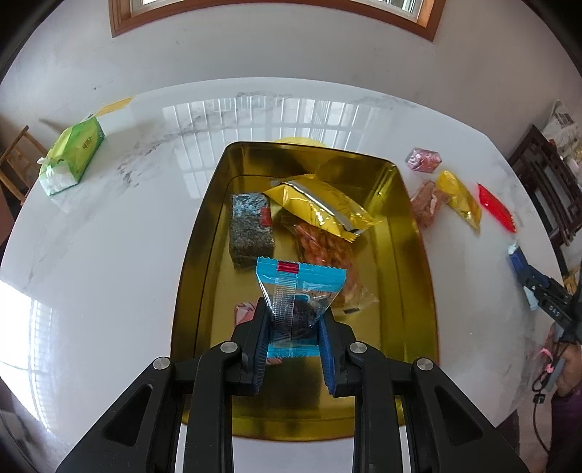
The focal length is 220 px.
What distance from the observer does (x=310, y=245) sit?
185 mm

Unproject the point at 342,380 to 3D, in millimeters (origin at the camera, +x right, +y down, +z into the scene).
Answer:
(18, 46, 66)

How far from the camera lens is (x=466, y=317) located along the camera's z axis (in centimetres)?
18.7

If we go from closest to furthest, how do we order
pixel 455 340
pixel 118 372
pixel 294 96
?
pixel 118 372 < pixel 455 340 < pixel 294 96

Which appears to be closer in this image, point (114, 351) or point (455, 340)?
point (114, 351)

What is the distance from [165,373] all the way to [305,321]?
6.8cm

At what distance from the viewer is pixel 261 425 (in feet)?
0.426

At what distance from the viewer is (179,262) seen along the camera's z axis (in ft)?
0.631

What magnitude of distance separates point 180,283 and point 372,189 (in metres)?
0.216

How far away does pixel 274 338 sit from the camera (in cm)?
10.6

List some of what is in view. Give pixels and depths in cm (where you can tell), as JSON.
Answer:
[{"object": "gold packet", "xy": [320, 207], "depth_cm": 17.9}, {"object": "dark blue packet", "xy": [251, 227], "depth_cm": 17.9}, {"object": "orange snack", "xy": [324, 247], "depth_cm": 18.3}, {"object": "green tissue pack", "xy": [71, 158]}, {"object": "blue-edged clear snack packet", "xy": [298, 291]}, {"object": "gold tin tray", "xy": [411, 255], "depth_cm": 17.7}]

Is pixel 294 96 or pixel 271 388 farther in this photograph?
pixel 294 96

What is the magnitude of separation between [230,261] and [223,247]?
1.6 cm

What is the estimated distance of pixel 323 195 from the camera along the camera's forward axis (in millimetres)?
198

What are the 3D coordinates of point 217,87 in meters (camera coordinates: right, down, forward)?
(-0.163, -0.349, 0.380)

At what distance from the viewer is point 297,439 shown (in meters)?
0.126

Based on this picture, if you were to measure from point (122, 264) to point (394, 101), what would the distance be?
2.065ft

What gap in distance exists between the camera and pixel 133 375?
13.6 cm
